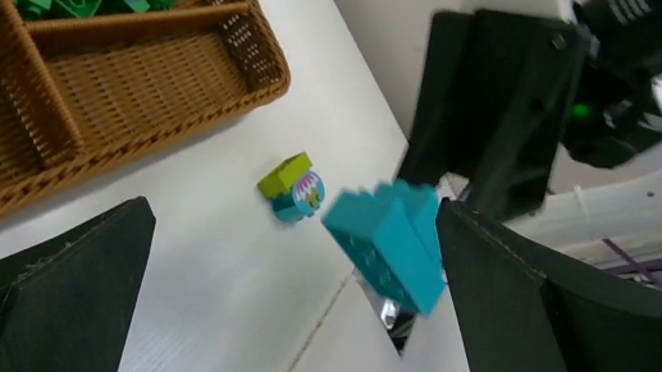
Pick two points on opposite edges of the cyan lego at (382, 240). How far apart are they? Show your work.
True size ≈ 5.6 cm
Edge pixels: (378, 184), (387, 298)
Size in pixels = √((387 - 378)² + (298 - 184)²) = 114 px
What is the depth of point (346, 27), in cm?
85.0
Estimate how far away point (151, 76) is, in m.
0.462
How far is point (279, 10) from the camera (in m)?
0.694
